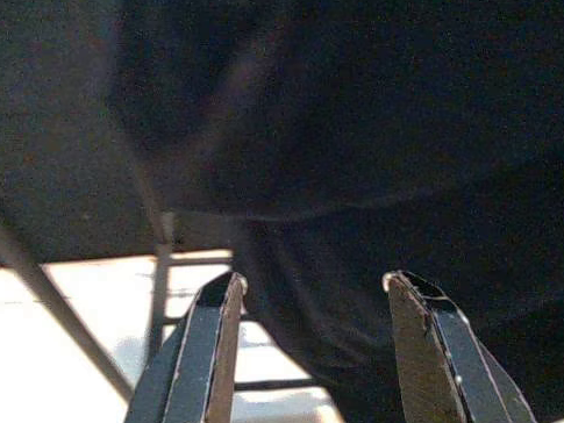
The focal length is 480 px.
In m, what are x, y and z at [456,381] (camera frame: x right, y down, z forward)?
(0.027, 0.026, 0.072)

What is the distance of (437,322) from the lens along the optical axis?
83mm

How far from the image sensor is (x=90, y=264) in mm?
918

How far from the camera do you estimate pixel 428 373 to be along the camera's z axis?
84mm

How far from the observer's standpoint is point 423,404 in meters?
0.086

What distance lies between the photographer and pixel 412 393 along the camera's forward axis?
0.093m

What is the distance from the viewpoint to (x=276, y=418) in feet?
2.575

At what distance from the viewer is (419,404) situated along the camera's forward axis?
0.088m

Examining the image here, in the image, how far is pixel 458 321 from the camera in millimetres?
84

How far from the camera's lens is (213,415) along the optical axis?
72mm
